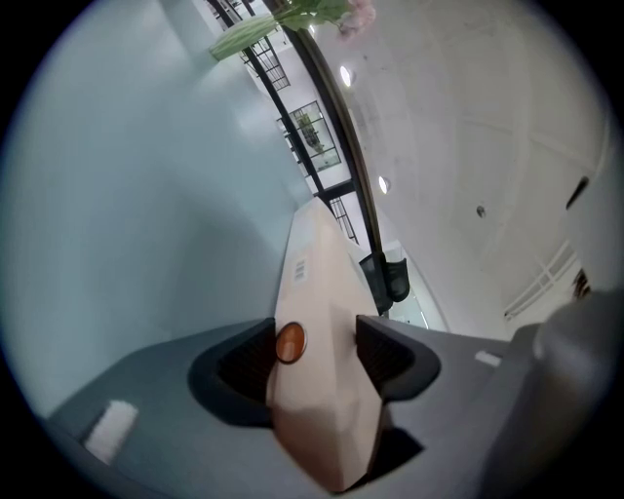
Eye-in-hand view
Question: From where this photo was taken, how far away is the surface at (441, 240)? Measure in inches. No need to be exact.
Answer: 118 in or so.

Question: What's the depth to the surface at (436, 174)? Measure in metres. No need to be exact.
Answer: The depth is 2.70 m.

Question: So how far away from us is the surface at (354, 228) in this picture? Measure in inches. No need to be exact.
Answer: Depth: 185 in.

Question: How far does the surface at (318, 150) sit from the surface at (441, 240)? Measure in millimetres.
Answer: Roughly 5555 mm.

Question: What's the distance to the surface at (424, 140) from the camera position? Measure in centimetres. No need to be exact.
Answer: It's 249 cm away.

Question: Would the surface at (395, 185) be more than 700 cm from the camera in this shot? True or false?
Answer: False.

